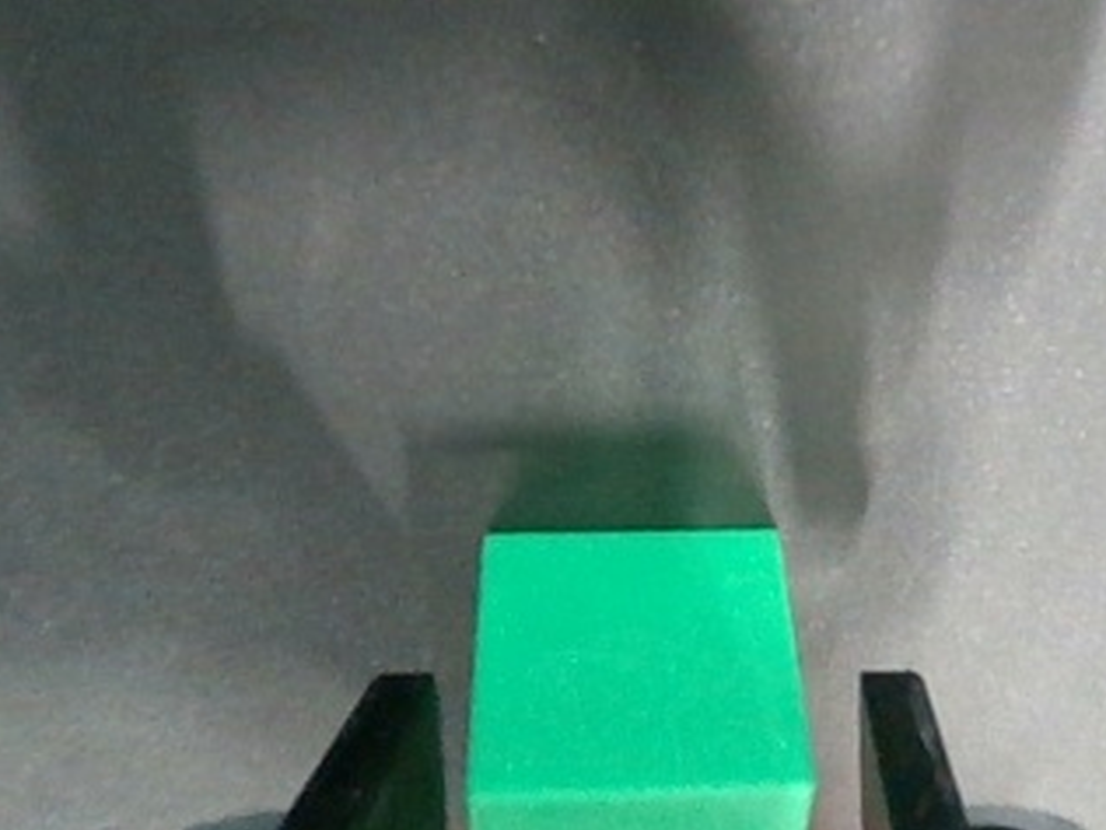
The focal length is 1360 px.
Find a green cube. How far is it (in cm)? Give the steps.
Pixel: (642, 782)
Endpoints: (469, 751), (808, 745)
Size in pixels = sqrt((808 - 469)^2 + (751 - 745)^2) = 339 px
True size: about 3.3 cm
Depth = focal length * true size / size in pixels = 1360 * 3.3 / 339 = 13.2 cm
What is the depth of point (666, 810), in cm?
12.7
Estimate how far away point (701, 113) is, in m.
0.124
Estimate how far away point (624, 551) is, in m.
0.156
